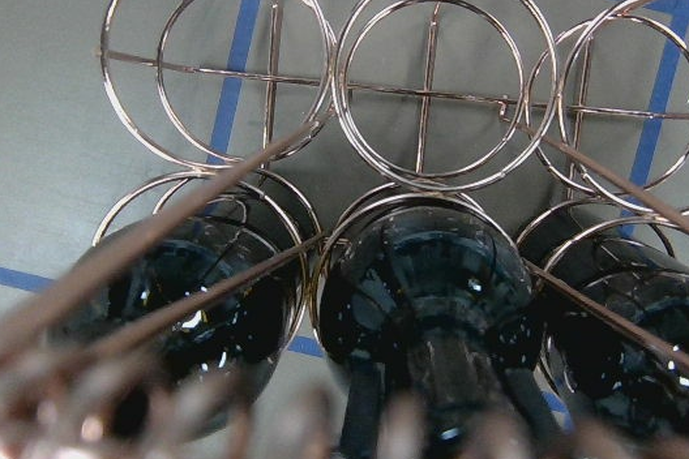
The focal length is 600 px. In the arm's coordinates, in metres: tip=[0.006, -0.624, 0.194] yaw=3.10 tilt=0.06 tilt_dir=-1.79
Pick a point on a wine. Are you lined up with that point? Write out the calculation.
Wine: at (606, 377)
Where the gripper would land: (414, 276)
Gap right in the image ~ 0.057 m
Gap up in the image ~ -0.007 m
Image right, in the arm's axes = (cos(yaw), sin(yaw)) = (cos(3.10), sin(3.10)) = (-0.999, 0.042)
Image up, in the arm's axes = (-sin(yaw), cos(yaw)) = (-0.042, -0.999)
Move = gap right * image right + gap up * image up = 0.057 * (-0.999, 0.042) + (-0.007) * (-0.042, -0.999) = (-0.057, 0.009) m
Goal = tip + move = (0.006, -0.624) + (-0.057, 0.009) = (-0.051, -0.615) m
Distance to move = sqrt((-0.057)**2 + 0.009**2) = 0.058 m
Lined up (within 0.02 m)? 0.058 >= 0.02, so no
